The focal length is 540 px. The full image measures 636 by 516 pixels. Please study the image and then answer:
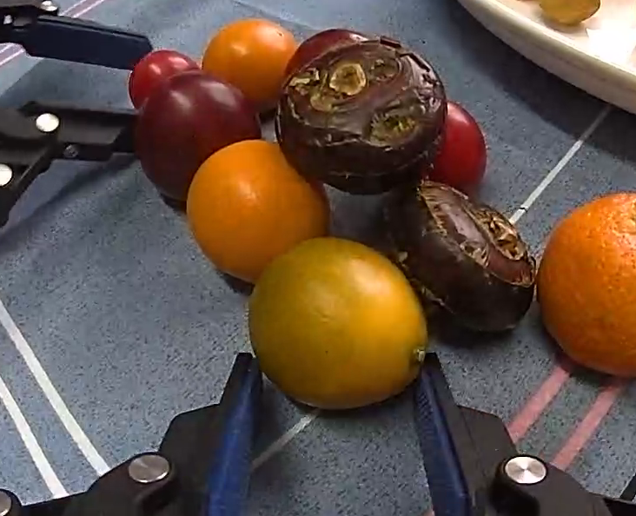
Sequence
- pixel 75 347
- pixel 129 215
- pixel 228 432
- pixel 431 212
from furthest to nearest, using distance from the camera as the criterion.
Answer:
pixel 129 215 > pixel 75 347 > pixel 431 212 > pixel 228 432

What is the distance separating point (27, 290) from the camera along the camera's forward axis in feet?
0.50

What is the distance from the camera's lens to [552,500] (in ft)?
0.22

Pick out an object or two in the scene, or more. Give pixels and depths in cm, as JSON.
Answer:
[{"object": "yellow-green fruit", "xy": [336, 325], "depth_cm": 10.6}, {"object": "big bumpy orange", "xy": [627, 286], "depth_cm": 10.0}]

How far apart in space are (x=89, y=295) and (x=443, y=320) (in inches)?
4.05

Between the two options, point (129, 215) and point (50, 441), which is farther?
point (129, 215)

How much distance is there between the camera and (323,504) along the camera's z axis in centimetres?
11.3

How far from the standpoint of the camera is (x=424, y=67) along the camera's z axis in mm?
122

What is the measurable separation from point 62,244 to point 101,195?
0.89 inches

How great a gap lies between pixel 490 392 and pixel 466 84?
0.12 metres

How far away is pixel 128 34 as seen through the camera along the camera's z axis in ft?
0.64

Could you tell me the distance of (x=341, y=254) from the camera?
0.373ft

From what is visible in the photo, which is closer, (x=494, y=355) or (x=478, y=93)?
(x=494, y=355)

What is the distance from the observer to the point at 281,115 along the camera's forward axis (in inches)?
5.00

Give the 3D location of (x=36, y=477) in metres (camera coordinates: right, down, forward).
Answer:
(-0.074, 0.058, 0.118)

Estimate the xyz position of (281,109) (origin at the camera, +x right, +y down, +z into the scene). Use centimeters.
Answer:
(-0.9, -3.7, 12.8)

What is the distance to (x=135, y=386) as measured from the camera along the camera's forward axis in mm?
134

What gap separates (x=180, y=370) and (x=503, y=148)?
12.3 cm
